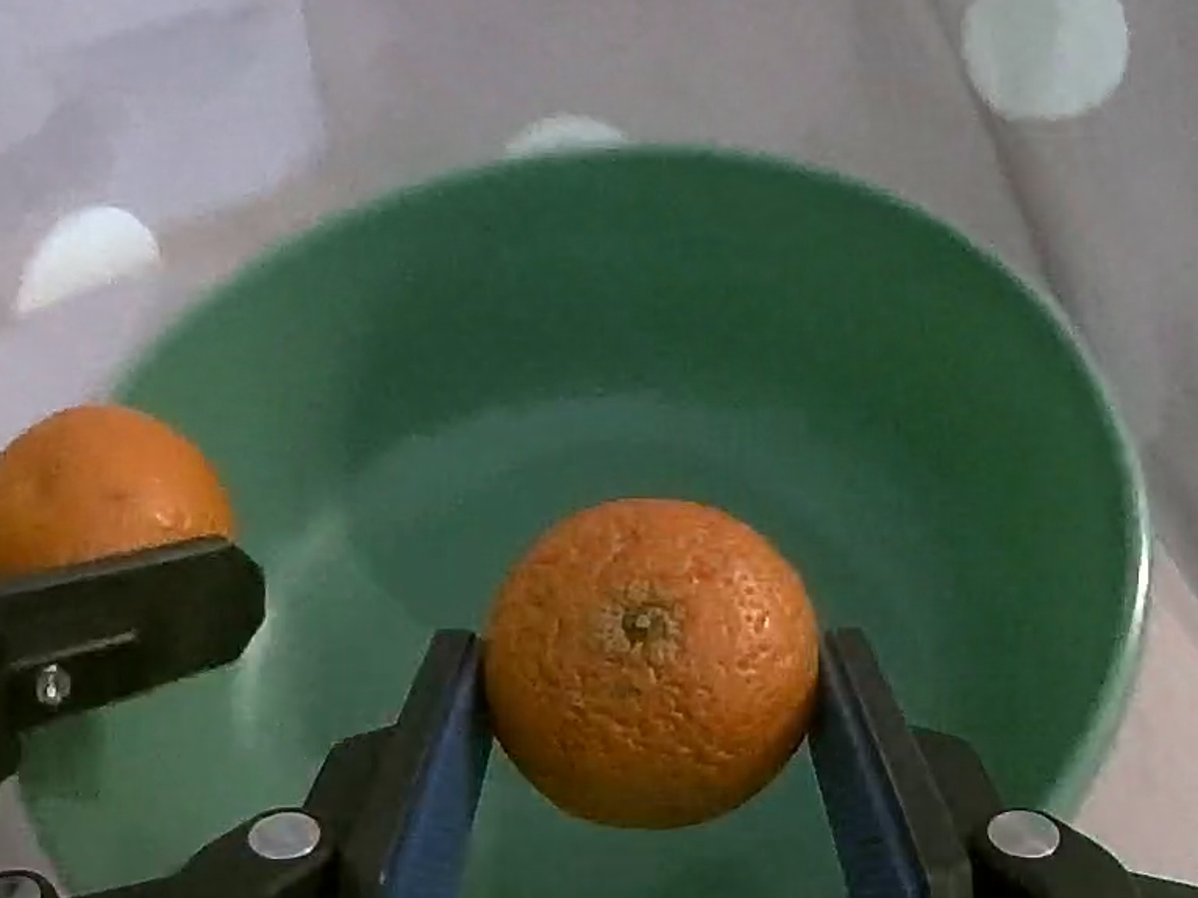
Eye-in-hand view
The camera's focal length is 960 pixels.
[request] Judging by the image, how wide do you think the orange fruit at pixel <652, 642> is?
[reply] 3.8 cm.
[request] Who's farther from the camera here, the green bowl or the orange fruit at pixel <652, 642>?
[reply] The green bowl.
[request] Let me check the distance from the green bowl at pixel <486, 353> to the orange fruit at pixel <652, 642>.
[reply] 16.5 cm.
